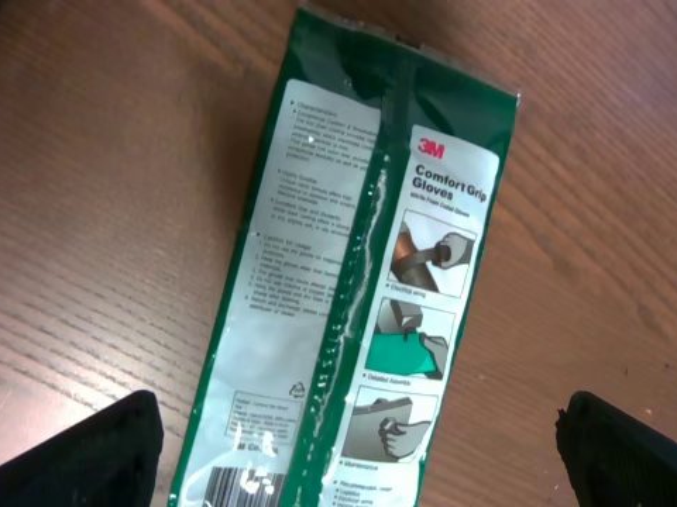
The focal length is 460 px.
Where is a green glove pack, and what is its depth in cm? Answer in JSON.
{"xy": [389, 131], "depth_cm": 24.1}
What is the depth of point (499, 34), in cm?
27.5
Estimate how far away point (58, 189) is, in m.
0.209
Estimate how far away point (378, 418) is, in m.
0.242
